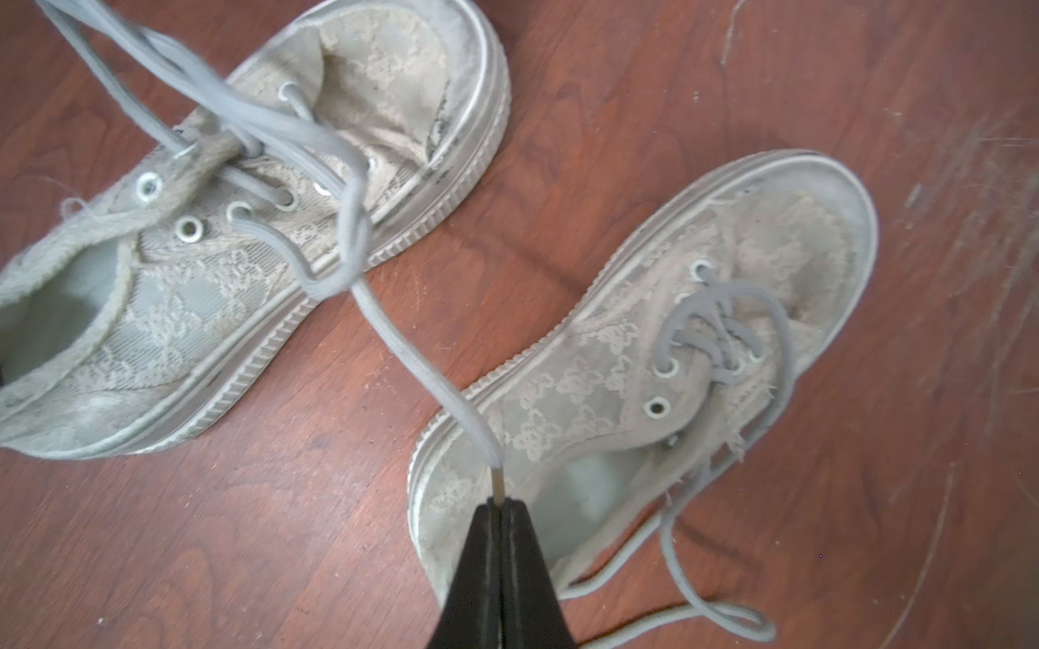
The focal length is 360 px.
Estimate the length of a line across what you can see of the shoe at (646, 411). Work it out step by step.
Actual span ≈ 19.2 cm
Opposite edges: (600, 584), (710, 173)
Span in pixels = sqrt((710 - 600)^2 + (584 - 173)^2) = 425 px
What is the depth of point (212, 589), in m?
0.175
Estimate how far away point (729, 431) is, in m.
0.133
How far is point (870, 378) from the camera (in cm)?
20.9
